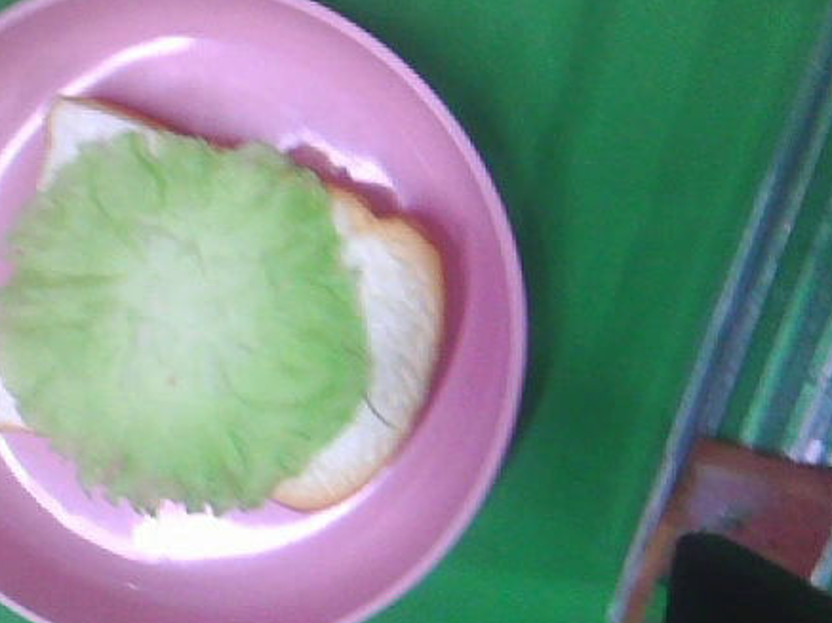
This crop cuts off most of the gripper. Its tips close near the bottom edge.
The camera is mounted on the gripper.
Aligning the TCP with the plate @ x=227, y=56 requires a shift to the left.
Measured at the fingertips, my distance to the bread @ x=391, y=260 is 15.9 cm.
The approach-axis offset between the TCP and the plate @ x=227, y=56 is 19.4 cm.
